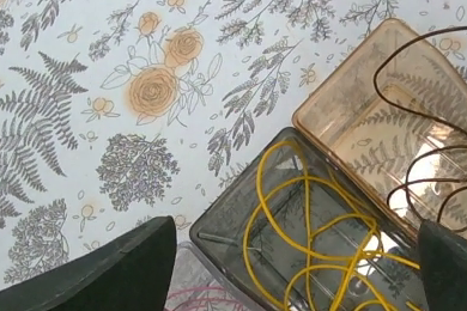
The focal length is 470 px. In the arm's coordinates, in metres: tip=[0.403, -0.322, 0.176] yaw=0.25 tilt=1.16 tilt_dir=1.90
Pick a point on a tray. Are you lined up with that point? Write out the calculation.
Tray: pixel (370, 136)
Going straight down, the gripper lands at: (340, 268)
Error right in the image ≈ 0.020 m
Error up in the image ≈ 0.084 m
Image right, in the arm's axes = (cos(yaw), sin(yaw)) = (cos(0.25), sin(0.25)) = (0.969, 0.247)
Image up, in the arm's axes = (-sin(yaw), cos(yaw)) = (-0.247, 0.969)
Move = error right × image right + error up × image up = 0.020 × (0.969, 0.247) + 0.084 × (-0.247, 0.969) = (-0.001, 0.086) m
Target = tip + move = (0.403, -0.322) + (-0.001, 0.086) = (0.402, -0.236) m
Distance to move = √((-0.001)² + 0.086²) = 0.086 m
Lined up (within 0.02 m)? 0.086 ≥ 0.02, so no
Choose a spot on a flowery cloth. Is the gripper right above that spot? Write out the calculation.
Flowery cloth: pixel (164, 32)
Going straight down, the gripper lands at: (340, 268)
Error right in the image ≈ -0.130 m
Error up in the image ≈ 0.177 m
Image right, in the arm's axes = (cos(yaw), sin(yaw)) = (cos(0.25), sin(0.25)) = (0.969, 0.247)
Image up, in the arm's axes = (-sin(yaw), cos(yaw)) = (-0.247, 0.969)
Move = error right × image right + error up × image up = -0.130 × (0.969, 0.247) + 0.177 × (-0.247, 0.969) = (-0.170, 0.139) m
Target = tip + move = (0.403, -0.322) + (-0.170, 0.139) = (0.233, -0.183) m
Distance to move = √((-0.170)² + 0.139²) = 0.220 m
Lined up (within 0.02 m)? 0.220 ≥ 0.02, so no
